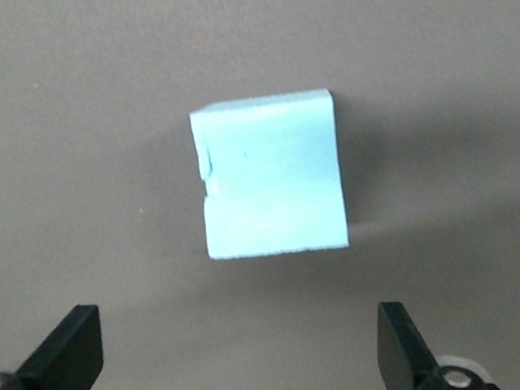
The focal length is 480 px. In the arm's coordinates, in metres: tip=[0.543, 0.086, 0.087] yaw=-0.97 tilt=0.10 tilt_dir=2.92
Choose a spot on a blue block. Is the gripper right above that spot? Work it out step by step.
Blue block: at (269, 155)
Where the gripper would land: (264, 243)
Error right in the picture ≈ 0.008 m
Error up in the picture ≈ 0.058 m
Picture right, in the arm's axes = (cos(yaw), sin(yaw)) = (cos(-0.97), sin(-0.97)) = (0.565, -0.825)
Picture up, in the arm's axes = (-sin(yaw), cos(yaw)) = (0.825, 0.565)
Move = error right × picture right + error up × picture up = 0.008 × (0.565, -0.825) + 0.058 × (0.825, 0.565) = (0.052, 0.026) m
Target = tip + move = (0.543, 0.086) + (0.052, 0.026) = (0.595, 0.112) m
Length of the move = √(0.052² + 0.026²) = 0.058 m
Lined up (within 0.02 m)? 0.058 ≥ 0.02, so no
